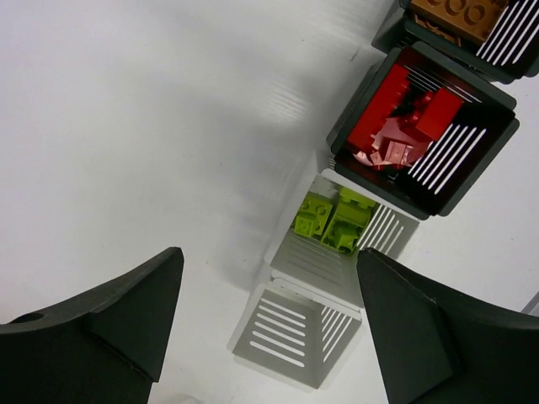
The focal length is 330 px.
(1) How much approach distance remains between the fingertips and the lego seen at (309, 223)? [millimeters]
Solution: 106
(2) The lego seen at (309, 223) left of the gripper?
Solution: No
